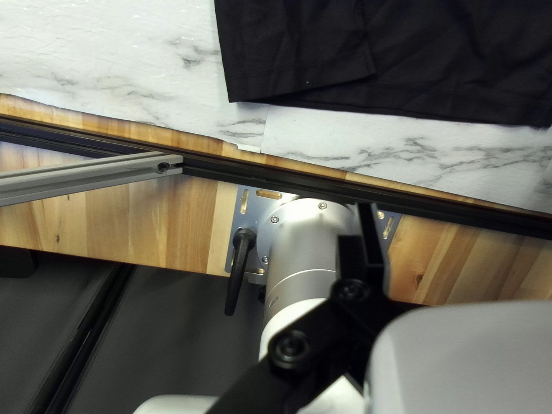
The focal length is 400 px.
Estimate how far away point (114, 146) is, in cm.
39.6
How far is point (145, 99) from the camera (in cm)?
38.3
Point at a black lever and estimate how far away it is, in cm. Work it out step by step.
Pixel: (245, 237)
Edges: (237, 301), (245, 228)
Span in pixels = sqrt((245 - 237)^2 + (301 - 228)^2) = 73 px
Actual span ≈ 8.9 cm
Depth = focal length * actual span / span in pixels = 400 * 8.9 / 73 = 48.8 cm
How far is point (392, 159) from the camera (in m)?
0.427
